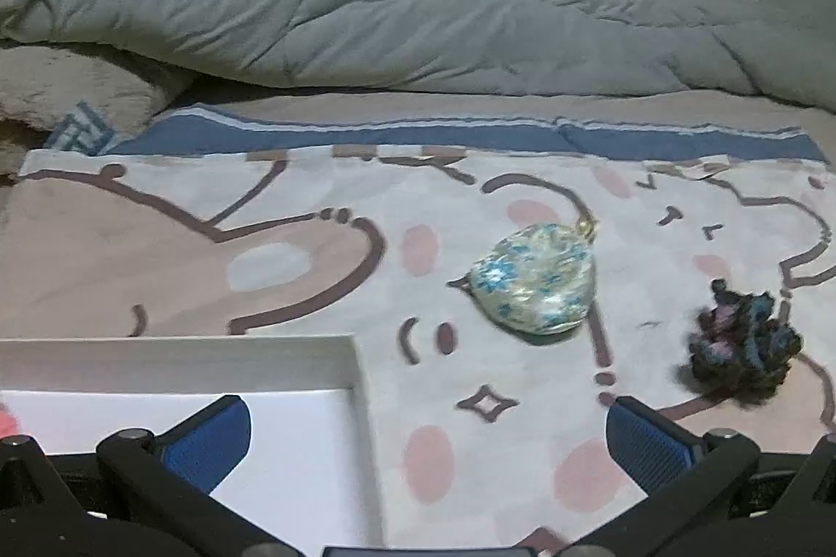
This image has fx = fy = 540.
> To grasp the blue-flowered silk pouch seen at column 536, row 281, what opening width is needed?
(A) 1.6 inches (B) 0.4 inches (C) 3.4 inches (D) 0.8 inches
C
> Let me know the depth of the white box seen at column 306, row 476.
(A) 47.2 inches (B) 22.6 inches (C) 10.8 inches
C
> What distance separates the blue-flowered silk pouch seen at column 536, row 281 from the camera?
(A) 14.0 inches (B) 7.6 inches (C) 26.0 inches (D) 48.2 inches
A
